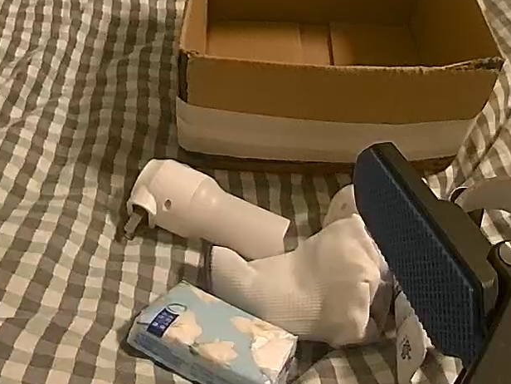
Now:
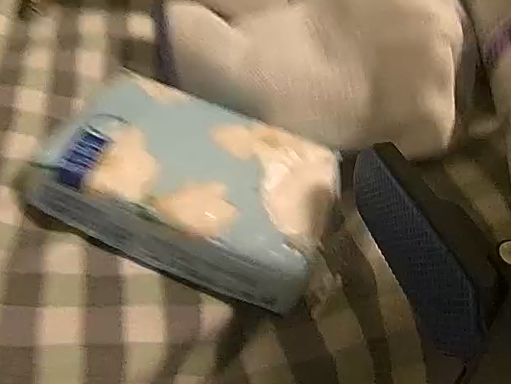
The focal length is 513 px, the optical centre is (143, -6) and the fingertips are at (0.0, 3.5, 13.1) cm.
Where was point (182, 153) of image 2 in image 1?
[213, 326]
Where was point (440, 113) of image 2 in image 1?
[359, 320]
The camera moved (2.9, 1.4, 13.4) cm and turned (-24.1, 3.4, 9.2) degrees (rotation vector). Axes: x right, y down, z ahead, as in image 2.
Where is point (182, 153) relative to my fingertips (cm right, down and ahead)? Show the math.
Same point in image 1: (213, 326)
Lens distortion: too large to triangulate
Depth by eye: about 13.5 cm
Right of the camera = (x - centre x) * depth / focal length = (182 - 143) * 13.5 / 513 = 1.0 cm
Down from the camera = (y - centre y) * depth / focal length = (153 - (-6)) * 13.5 / 513 = 4.2 cm
From the fingertips = (right, down, depth) - fingertips = (1.0, 4.2, 13.5) - (0.0, 3.5, 13.1) = (1.0, 0.7, 0.4) cm
Between the fingers? yes
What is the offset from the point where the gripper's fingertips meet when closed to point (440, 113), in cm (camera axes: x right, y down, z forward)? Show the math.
Same point in image 1: (359, 320)
Lens distortion: too large to triangulate
Depth by eye: about 13.6 cm
Right of the camera: about 9.2 cm
Down from the camera: about 3.7 cm
From the fingertips = (right, down, depth) - fingertips = (9.2, 3.7, 13.6) - (0.0, 3.5, 13.1) = (9.2, 0.2, 0.5) cm
Between the fingers? no
